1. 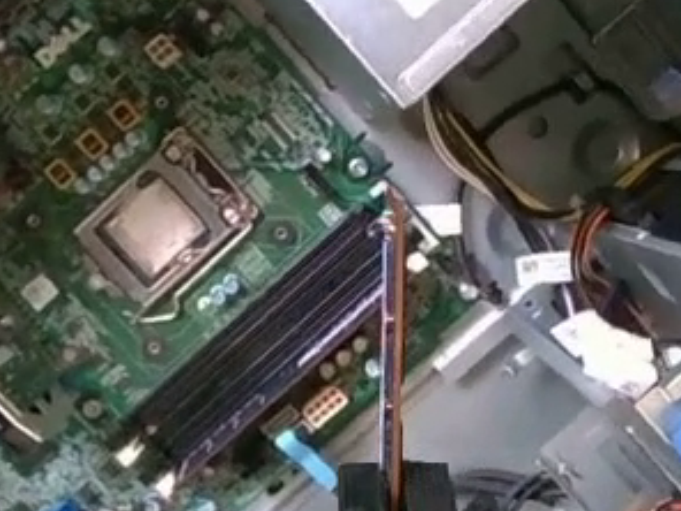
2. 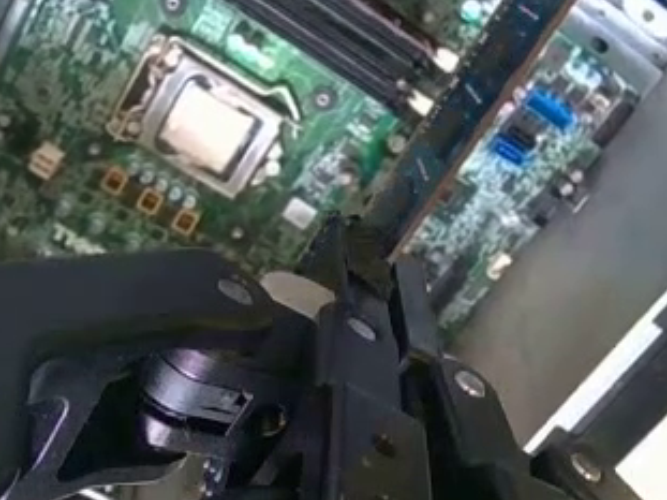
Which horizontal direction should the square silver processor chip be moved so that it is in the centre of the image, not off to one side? right
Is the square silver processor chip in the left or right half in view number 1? left
